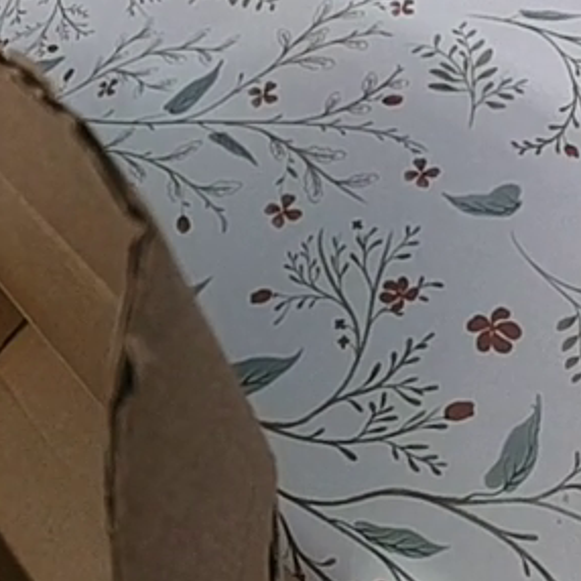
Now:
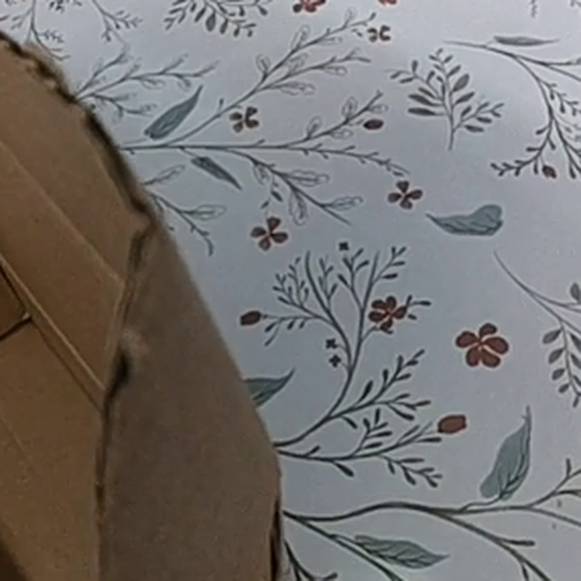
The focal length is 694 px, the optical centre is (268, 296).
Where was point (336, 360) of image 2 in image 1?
[344, 341]
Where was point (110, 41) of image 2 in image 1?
[134, 16]
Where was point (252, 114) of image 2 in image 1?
[271, 89]
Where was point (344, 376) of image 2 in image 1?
[351, 358]
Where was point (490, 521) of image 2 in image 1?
[493, 512]
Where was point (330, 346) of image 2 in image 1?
[339, 326]
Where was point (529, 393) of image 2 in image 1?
[540, 381]
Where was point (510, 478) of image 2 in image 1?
[516, 469]
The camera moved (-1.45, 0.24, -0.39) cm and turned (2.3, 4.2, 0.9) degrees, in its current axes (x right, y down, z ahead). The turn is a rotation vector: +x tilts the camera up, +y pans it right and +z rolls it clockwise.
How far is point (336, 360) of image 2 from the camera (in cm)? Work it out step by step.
Same point in image 1: (344, 341)
Lens distortion: small
With the camera's turn undone = (344, 341) rotated by (-2.3, -4.2, -0.9) degrees = (294, 368)
Shift in x = 294 - 336 = -42 px
Pixels from centre = 294 - 268 = 26 px
Depth = (focal length × move right - pixels from centre × move ahead) / shift = (694 × (-1.45) - 26 × (-0.39)) / (-42) = (-1006.3 - (-10.14)) / (-42) = -996.16 / (-42) = 23.7 cm
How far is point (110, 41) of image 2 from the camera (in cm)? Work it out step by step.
Same point in image 1: (134, 16)
Lens distortion: too large to triangulate
Estimated depth ≈ 35.3 cm
